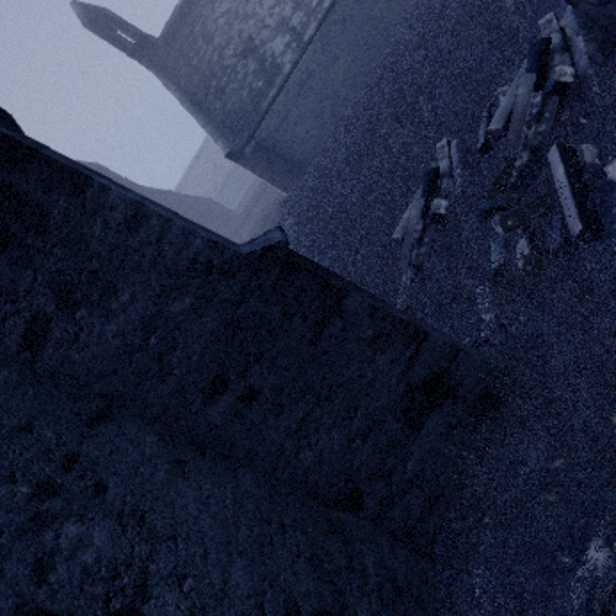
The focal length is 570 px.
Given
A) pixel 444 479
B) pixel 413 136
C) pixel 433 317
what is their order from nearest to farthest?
pixel 444 479 < pixel 433 317 < pixel 413 136

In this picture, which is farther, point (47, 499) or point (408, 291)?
point (408, 291)

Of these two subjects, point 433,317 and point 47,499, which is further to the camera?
point 433,317

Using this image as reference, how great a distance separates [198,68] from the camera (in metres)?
26.3

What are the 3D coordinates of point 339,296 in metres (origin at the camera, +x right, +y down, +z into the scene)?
(0.21, -0.08, 3.49)

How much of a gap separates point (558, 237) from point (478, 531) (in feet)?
7.18

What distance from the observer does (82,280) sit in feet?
10.6

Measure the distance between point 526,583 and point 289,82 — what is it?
2306 cm

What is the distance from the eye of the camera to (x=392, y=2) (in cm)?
2182

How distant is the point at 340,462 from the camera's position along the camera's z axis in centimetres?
369

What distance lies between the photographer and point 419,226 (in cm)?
634

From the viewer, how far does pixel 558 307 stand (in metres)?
3.92

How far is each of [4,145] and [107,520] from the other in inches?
75.9

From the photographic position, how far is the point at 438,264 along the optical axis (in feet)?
19.9

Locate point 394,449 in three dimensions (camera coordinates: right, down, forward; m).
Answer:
(0.58, 0.89, 3.74)

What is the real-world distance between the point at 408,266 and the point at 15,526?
4.70 meters

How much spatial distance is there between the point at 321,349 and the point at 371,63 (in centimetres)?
2217

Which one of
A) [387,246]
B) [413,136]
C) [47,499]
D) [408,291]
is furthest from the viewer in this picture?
[413,136]

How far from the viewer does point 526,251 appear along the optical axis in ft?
13.8

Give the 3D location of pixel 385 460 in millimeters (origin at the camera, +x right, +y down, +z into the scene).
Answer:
(518, 954, 3743)

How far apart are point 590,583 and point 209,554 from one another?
6.22 feet

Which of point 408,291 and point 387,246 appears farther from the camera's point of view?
point 387,246

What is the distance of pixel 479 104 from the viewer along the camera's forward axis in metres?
6.94
